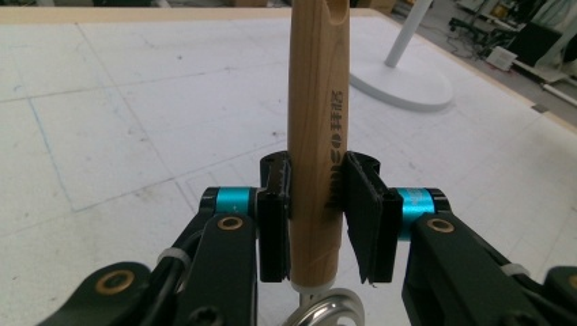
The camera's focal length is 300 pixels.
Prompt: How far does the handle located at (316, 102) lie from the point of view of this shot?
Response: Its depth is about 9.5 cm.

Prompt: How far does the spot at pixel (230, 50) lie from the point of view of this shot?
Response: Its depth is about 38.2 cm.

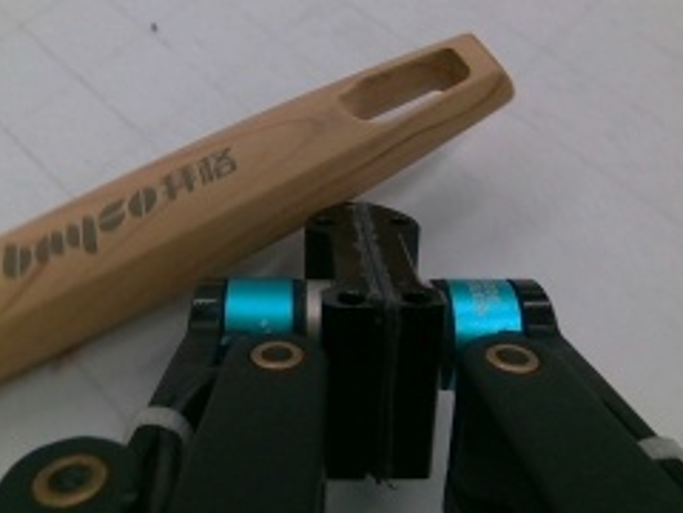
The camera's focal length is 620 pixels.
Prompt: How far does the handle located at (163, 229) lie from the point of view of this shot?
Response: Its depth is about 9.7 cm.

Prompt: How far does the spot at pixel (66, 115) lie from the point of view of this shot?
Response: Its depth is about 13.1 cm.

